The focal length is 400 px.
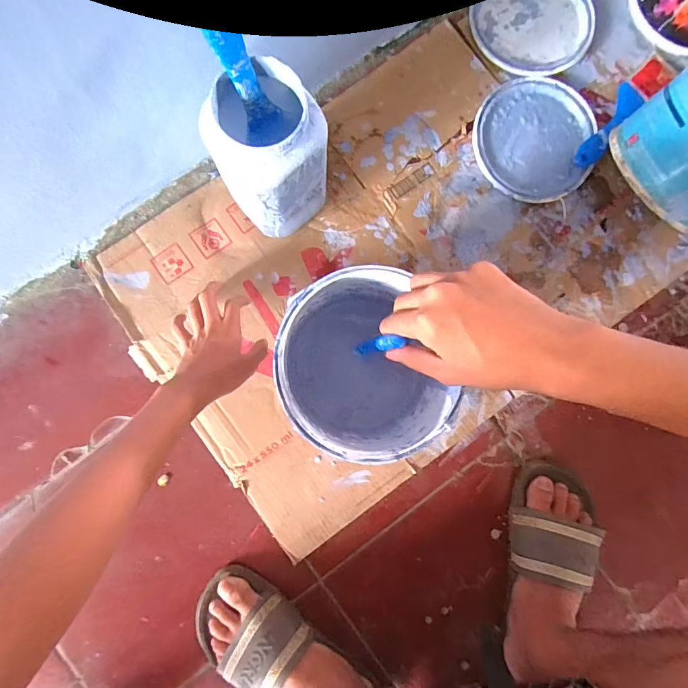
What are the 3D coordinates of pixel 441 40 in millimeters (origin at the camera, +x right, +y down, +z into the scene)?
(143, -446, 586)

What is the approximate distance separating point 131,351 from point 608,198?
710mm

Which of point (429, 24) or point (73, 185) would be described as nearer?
point (73, 185)

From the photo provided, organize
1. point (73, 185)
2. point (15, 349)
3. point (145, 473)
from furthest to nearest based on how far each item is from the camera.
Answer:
point (15, 349) > point (73, 185) > point (145, 473)

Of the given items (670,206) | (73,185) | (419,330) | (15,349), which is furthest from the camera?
(15,349)

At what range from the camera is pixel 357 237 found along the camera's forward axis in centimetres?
55.6

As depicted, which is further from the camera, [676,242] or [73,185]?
[676,242]

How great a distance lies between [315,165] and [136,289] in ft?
0.981

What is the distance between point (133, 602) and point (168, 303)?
0.395 metres

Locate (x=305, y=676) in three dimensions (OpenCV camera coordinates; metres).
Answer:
(-0.043, 0.378, 0.453)

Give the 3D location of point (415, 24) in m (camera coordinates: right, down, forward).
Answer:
(0.103, -0.462, 0.577)

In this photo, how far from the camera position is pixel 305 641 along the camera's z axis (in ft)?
1.573

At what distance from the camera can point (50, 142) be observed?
1.224ft

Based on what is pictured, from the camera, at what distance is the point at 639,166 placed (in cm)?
48.4

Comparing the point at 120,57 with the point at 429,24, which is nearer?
the point at 120,57

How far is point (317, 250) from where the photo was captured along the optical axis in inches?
21.82

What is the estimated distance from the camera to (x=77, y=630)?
0.515 metres

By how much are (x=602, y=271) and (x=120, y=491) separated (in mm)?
655

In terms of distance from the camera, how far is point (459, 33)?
58.7cm

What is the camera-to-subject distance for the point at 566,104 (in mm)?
581

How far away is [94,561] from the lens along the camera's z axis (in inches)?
11.15

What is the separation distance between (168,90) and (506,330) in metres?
0.403

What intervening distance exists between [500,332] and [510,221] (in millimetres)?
388
